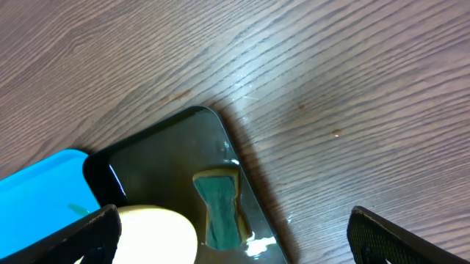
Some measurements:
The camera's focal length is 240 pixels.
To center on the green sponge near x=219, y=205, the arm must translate left.
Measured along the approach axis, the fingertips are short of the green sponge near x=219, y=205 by 0.139 meters.
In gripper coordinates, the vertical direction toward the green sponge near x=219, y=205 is down.
